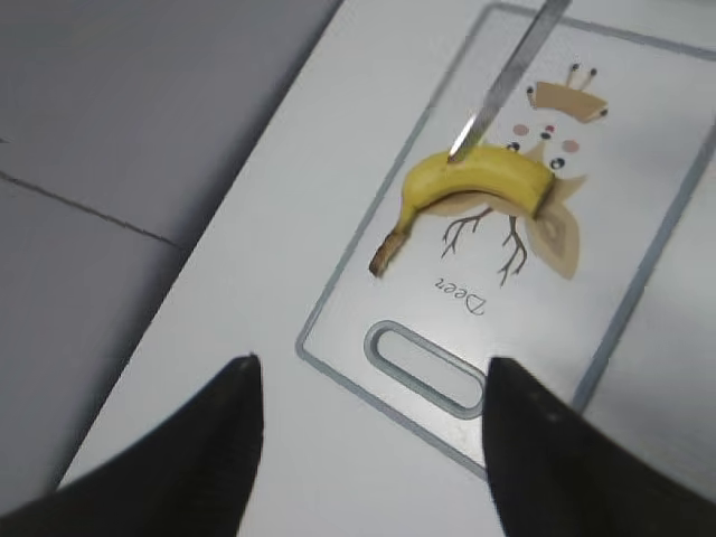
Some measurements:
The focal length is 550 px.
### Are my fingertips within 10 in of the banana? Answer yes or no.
no

